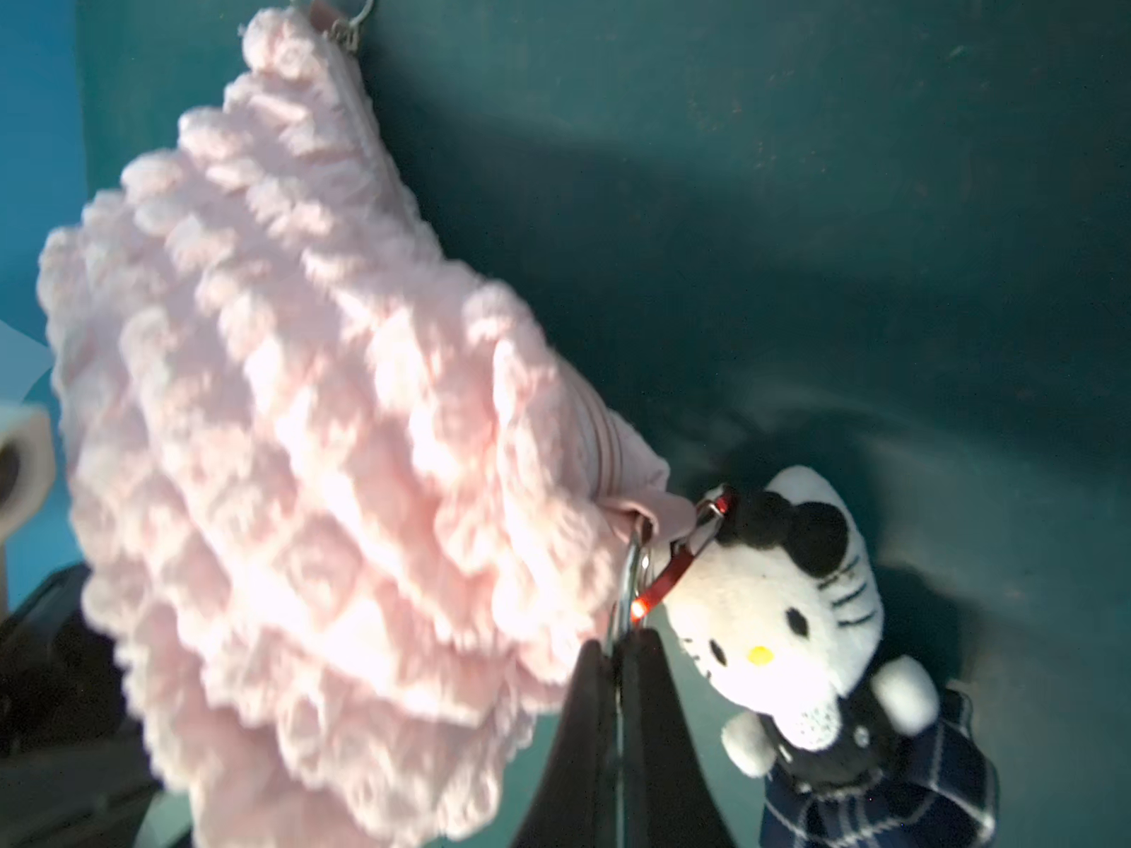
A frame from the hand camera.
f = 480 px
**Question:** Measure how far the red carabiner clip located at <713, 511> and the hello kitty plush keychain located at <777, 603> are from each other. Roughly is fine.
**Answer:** 27 mm.

